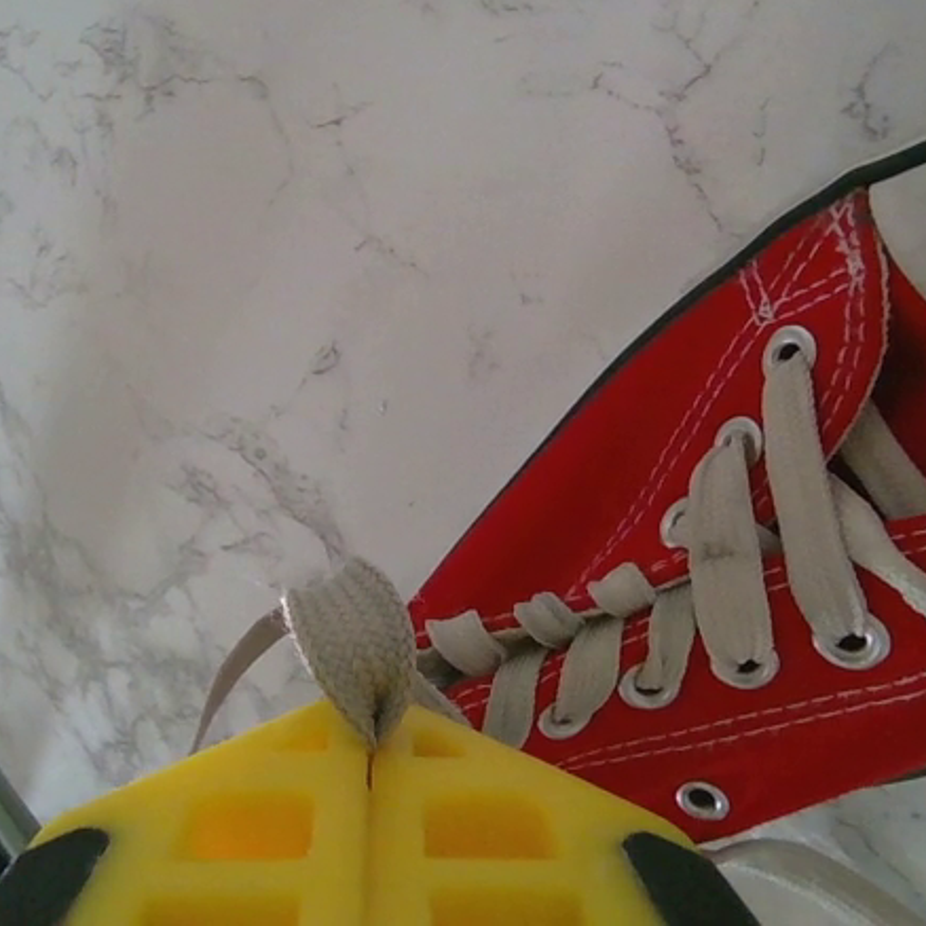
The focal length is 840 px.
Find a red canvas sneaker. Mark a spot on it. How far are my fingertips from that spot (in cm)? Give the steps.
Where the fingertips would meet: pixel (370, 746), depth ≈ 9.3 cm
Red canvas sneaker: pixel (749, 599), depth ≈ 12.4 cm
Ahead = object depth − fingertip depth = 12.4 − 9.3 = 3.1 cm
Right of the fingertips ≈ 5.7 cm
Down from the fingertips ≈ -1.0 cm
Straight-line distance = √(ahead² + right² + down²) = √(3.1² + 5.7² + (-1.0)²) = 6.6 cm
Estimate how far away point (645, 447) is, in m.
0.153
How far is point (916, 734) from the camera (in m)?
0.121
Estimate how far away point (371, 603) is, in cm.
8.3
